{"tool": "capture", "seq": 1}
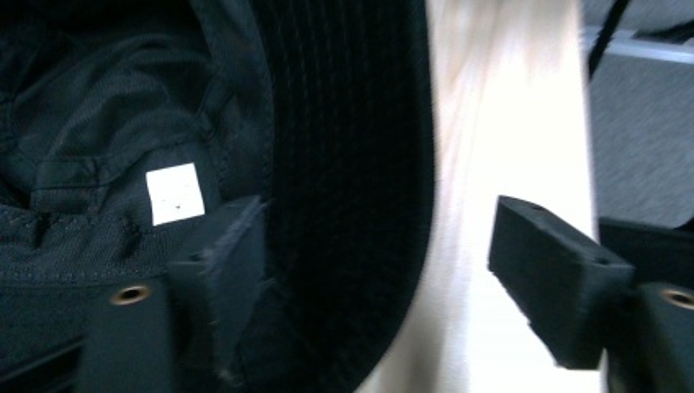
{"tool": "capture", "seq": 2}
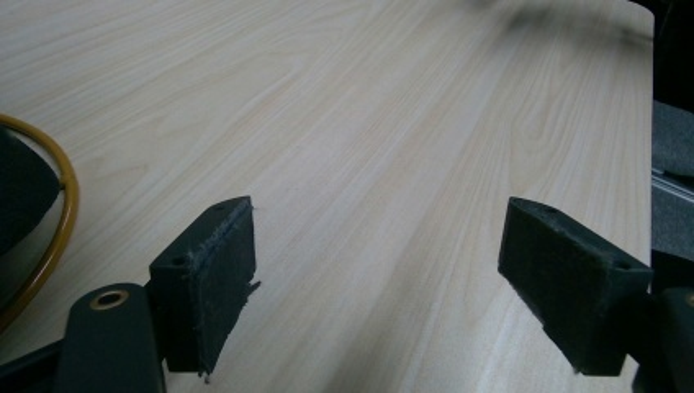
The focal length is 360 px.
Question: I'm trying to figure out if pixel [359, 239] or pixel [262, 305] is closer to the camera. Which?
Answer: Pixel [262, 305]

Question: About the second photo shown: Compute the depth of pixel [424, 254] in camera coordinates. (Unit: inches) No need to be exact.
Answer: Around 6 inches

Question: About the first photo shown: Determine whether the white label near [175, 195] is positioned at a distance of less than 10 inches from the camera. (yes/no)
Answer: Yes

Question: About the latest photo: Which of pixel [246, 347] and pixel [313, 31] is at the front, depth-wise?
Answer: Pixel [246, 347]

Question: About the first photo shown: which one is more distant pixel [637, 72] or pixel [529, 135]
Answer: Pixel [637, 72]

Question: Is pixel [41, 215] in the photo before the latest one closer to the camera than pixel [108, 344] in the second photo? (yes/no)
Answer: No

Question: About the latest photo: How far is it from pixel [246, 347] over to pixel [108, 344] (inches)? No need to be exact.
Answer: Around 3 inches

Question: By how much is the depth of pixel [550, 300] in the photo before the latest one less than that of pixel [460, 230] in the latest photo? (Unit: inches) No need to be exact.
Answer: 4 inches

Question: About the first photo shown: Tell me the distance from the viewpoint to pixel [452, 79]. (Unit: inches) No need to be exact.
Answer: Around 8 inches

